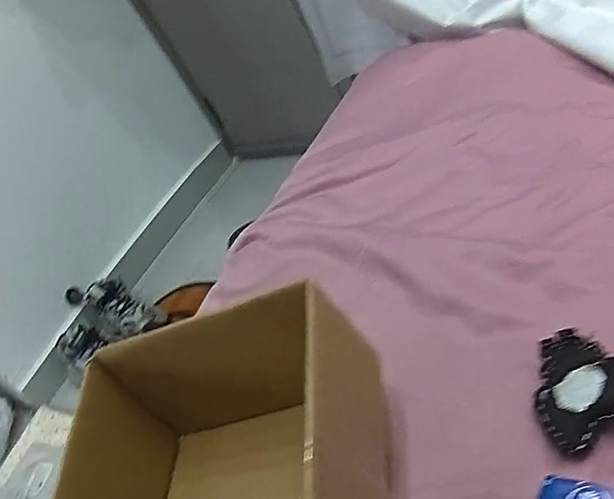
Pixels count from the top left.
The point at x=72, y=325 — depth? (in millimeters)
Somewhere near 1328 mm.

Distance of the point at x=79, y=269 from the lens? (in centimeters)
The depth is 143.2 cm.

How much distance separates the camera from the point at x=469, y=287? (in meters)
Somewhere near 0.385 m.

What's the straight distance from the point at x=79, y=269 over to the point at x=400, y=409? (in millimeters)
~1246 mm

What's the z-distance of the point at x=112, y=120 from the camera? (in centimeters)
150.5 cm or so.

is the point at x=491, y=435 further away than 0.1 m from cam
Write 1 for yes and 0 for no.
1

